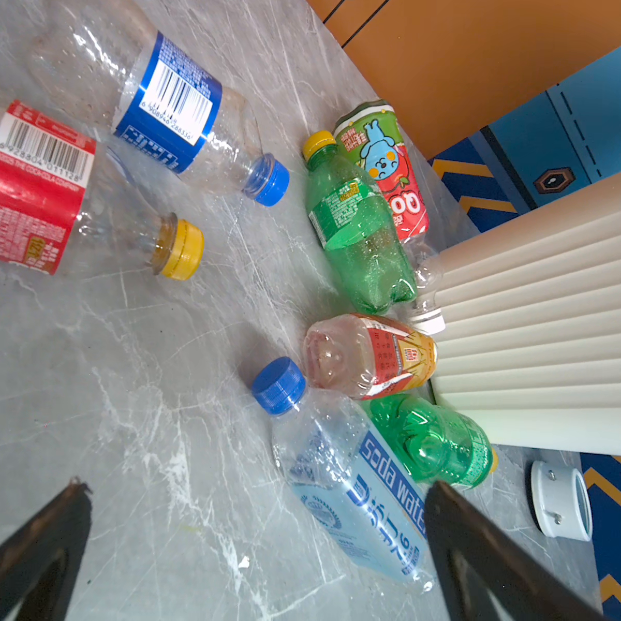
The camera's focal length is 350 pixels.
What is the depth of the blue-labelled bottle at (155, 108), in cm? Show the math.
True size ≈ 5.4 cm
Edge pixels: (127, 141), (195, 63)
Size in the image = √((195 - 127)² + (141 - 63)²) = 103 px
Distance from the camera = focal length × true size / size in the image = 350 × 5.4 / 103 = 18.3 cm
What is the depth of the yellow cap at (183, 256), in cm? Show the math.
True size ≈ 2.8 cm
Edge pixels: (176, 279), (194, 226)
Size in the image = √((194 - 176)² + (279 - 226)²) = 56 px
Distance from the camera = focal length × true size / size in the image = 350 × 2.8 / 56 = 17.5 cm
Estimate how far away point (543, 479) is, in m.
0.46
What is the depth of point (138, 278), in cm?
20.7
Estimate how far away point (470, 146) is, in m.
0.50
